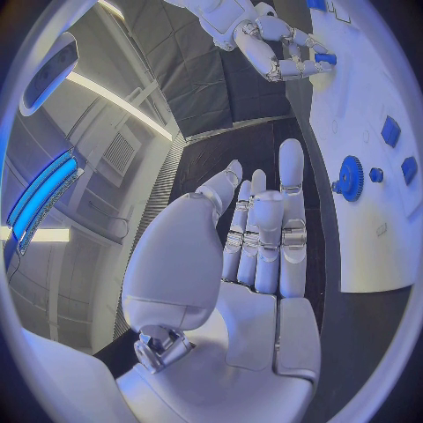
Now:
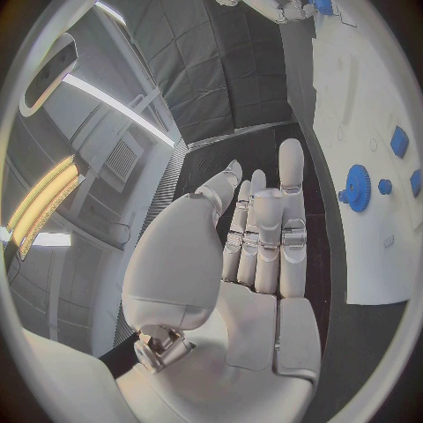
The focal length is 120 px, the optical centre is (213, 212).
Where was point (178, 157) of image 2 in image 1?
[176, 151]
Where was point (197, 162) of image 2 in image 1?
[195, 155]
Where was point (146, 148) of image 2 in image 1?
[144, 142]
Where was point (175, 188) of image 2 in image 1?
[173, 181]
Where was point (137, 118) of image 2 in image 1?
[135, 111]
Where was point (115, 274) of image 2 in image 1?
[113, 268]
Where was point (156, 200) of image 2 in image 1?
[154, 194]
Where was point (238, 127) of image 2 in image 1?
[236, 120]
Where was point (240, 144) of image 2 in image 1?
[238, 138]
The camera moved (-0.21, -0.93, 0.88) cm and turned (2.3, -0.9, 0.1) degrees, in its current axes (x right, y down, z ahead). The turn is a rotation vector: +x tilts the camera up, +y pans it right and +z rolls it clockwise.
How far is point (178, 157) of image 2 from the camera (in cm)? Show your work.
In image 1: (176, 151)
Lens distortion: too large to triangulate
Depth by eye ~ 169.5 cm
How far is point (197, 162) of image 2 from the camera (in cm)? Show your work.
In image 1: (195, 155)
Lens distortion: too large to triangulate
Depth by eye ~ 139.4 cm
